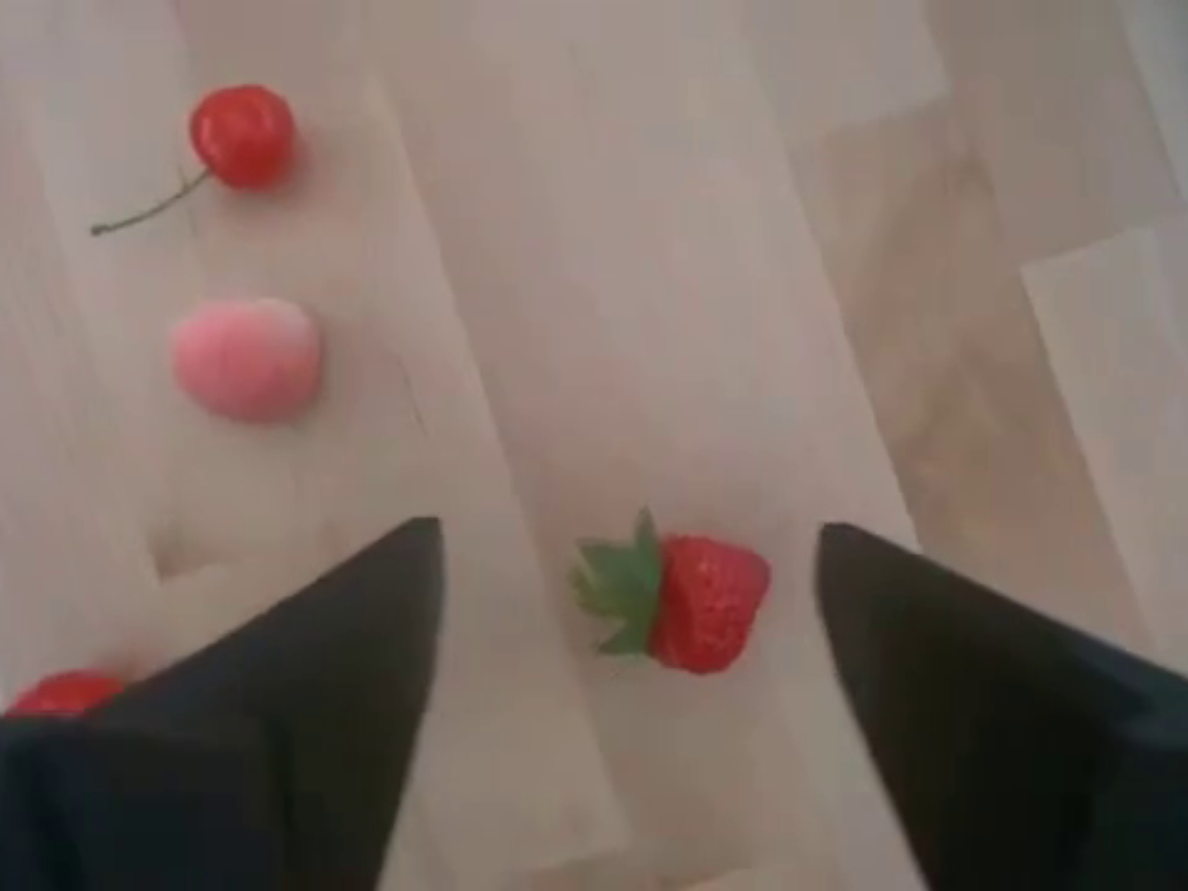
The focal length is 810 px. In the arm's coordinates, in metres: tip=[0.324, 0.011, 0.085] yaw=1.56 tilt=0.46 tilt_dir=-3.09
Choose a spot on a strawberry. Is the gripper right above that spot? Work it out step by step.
Strawberry: pixel (681, 597)
Spot straight below the gripper: (618, 559)
Offset right in the picture ~ 0.014 m
Offset up in the picture ~ -0.008 m
Picture right, in the arm's axes = (cos(yaw), sin(yaw)) = (cos(1.56), sin(1.56)) = (0.011, 1.000)
Picture up, in the arm's axes = (-sin(yaw), cos(yaw)) = (-1.000, 0.011)
Move = offset right * picture right + offset up * picture up = 0.014 * (0.011, 1.000) + (-0.008) * (-1.000, 0.011) = (0.008, 0.014) m
Target = tip + move = (0.324, 0.011) + (0.008, 0.014) = (0.332, 0.025) m
Distance to move = sqrt(0.008**2 + 0.014**2) = 0.016 m
Lined up (within 0.02 m)? 0.016 < 0.02, so yes
